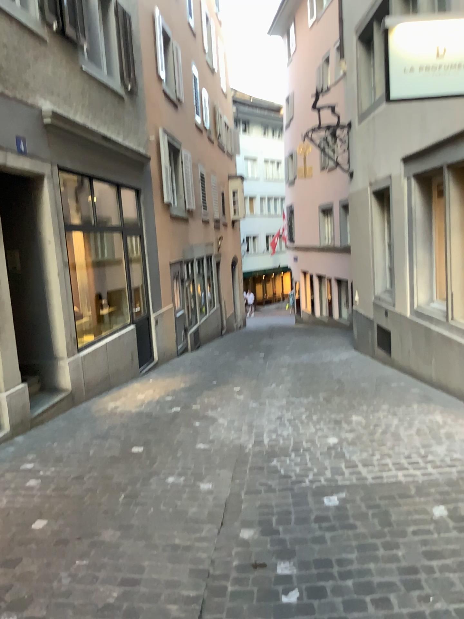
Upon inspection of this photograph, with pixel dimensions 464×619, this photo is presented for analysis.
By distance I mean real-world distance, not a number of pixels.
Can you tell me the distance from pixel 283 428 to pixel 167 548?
2.08m

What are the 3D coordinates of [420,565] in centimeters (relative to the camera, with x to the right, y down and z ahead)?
(83, 115, 225)

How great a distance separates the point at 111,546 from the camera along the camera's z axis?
2.58m

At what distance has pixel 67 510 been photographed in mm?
3014

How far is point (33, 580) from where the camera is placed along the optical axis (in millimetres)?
2297

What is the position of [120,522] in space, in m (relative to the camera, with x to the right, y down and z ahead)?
(-0.61, 1.22, 2.84)

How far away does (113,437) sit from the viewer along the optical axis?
4.36 meters

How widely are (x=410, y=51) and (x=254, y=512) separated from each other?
3.38 metres

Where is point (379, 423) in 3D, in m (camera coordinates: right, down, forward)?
(1.27, 1.03, 4.37)

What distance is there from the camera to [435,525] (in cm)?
259

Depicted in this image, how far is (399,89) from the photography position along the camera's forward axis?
3.92 metres

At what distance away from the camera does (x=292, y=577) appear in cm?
225

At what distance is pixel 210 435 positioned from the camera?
437 cm

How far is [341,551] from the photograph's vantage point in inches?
95.2

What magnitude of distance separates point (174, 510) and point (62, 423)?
234 cm
